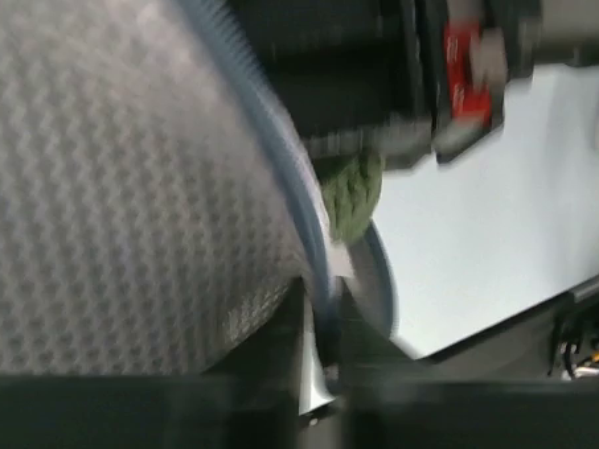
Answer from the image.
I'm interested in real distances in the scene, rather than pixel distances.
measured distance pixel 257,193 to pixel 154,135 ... 2.6 centimeters
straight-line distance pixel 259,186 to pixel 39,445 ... 9.0 centimeters
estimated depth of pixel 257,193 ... 12.1 centimeters
